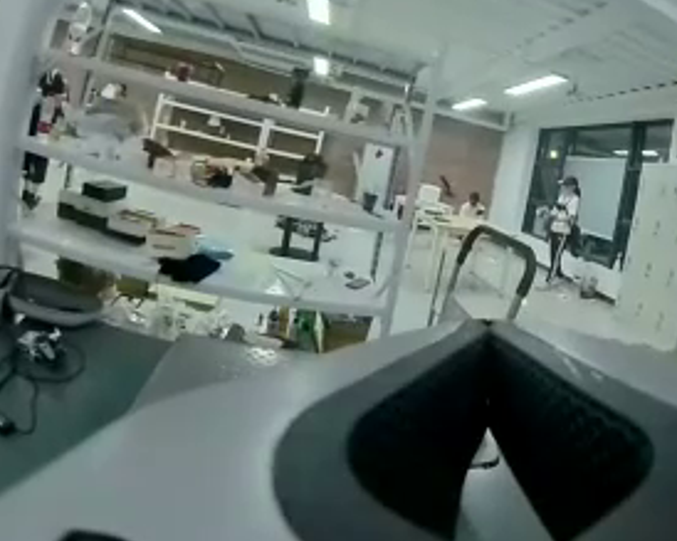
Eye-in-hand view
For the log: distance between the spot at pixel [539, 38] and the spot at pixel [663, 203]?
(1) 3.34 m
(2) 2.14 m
(2) 2.14 m
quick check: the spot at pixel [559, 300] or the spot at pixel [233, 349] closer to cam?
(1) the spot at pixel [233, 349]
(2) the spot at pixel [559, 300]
(1) the spot at pixel [233, 349]
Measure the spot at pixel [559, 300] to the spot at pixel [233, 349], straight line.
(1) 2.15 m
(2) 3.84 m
(2) 3.84 m
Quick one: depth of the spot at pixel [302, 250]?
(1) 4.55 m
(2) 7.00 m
(1) 4.55 m
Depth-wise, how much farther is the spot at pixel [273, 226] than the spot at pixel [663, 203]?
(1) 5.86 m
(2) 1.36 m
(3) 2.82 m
(3) 2.82 m
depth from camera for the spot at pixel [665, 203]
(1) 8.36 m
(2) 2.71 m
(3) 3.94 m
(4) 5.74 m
(2) 2.71 m
